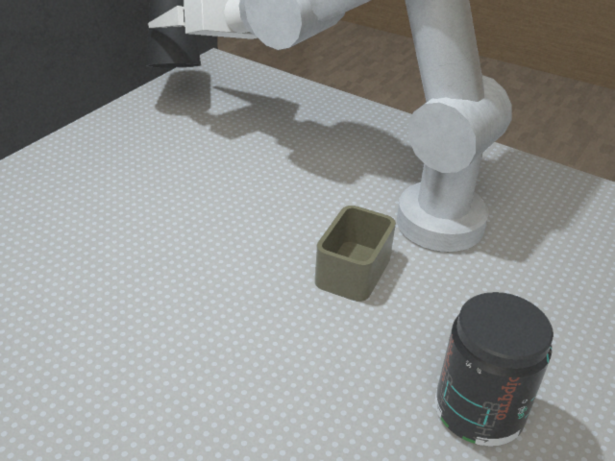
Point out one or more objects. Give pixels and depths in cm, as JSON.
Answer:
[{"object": "jar", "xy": [493, 368], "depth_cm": 58.4}]

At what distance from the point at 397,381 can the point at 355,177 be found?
359 mm

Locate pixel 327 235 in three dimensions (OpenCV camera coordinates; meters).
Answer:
(0.022, 0.006, 0.791)

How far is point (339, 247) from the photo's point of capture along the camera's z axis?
853 millimetres

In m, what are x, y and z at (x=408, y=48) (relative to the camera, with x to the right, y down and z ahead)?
(0.452, -0.813, 3.159)

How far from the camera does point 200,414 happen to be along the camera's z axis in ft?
2.173

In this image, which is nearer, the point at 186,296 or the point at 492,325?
the point at 492,325

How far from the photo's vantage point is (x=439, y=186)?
2.730ft

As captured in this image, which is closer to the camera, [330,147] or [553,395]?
[553,395]

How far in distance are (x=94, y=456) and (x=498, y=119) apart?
540 millimetres

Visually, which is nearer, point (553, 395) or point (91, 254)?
point (553, 395)

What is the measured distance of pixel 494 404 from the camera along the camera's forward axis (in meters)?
0.605

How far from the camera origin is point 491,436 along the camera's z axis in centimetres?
63.2

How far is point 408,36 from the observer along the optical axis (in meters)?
3.253

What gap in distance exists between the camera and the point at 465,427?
0.636m

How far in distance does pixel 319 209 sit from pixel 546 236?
0.289 meters

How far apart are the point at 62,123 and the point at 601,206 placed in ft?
2.539

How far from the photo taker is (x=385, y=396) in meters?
0.688
